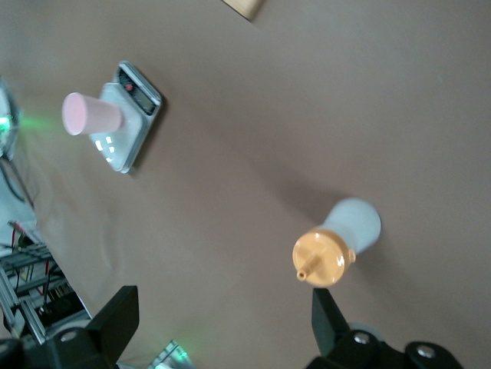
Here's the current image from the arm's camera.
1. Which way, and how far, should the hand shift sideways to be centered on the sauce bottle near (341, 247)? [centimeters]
right by 10.1 cm
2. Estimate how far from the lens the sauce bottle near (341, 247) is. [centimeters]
28.1 cm
